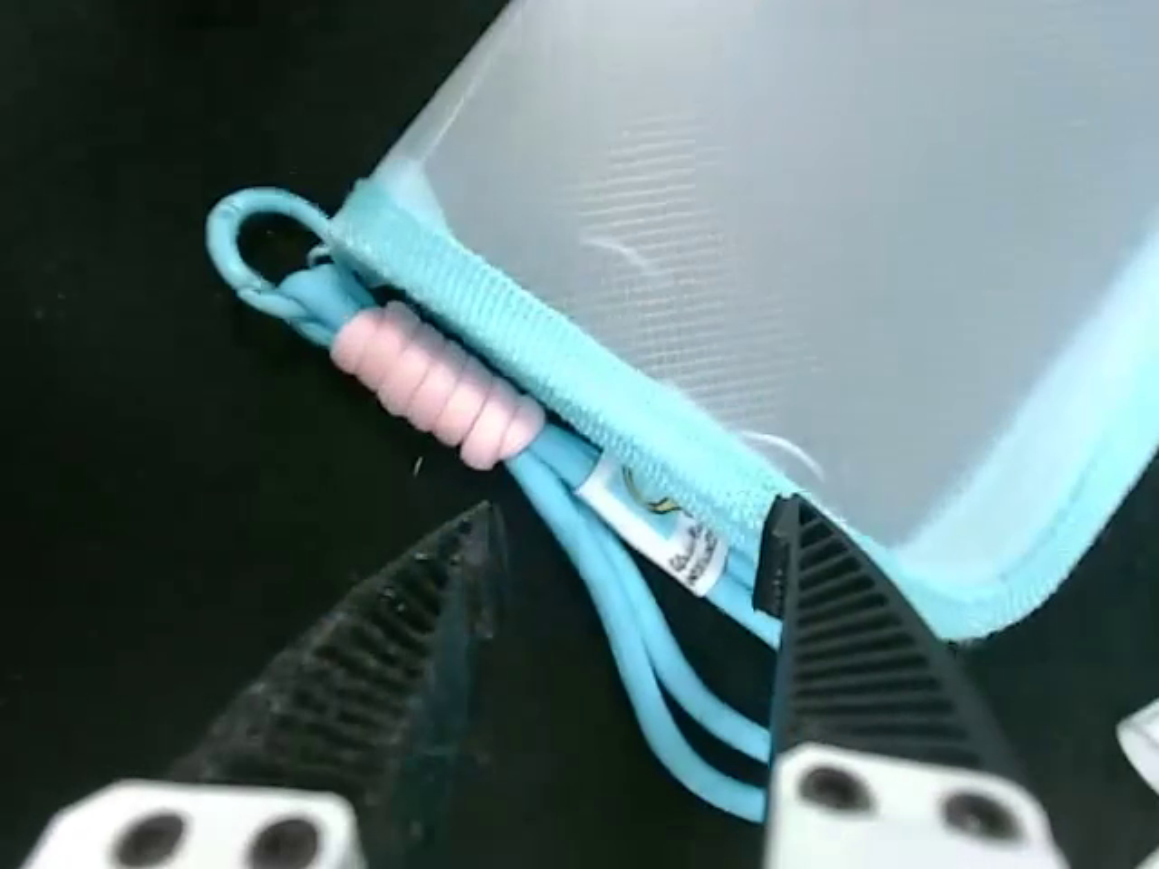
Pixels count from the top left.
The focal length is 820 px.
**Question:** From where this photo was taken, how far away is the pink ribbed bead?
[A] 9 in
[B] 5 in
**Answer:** [B]

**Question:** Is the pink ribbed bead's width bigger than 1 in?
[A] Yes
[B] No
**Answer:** [B]

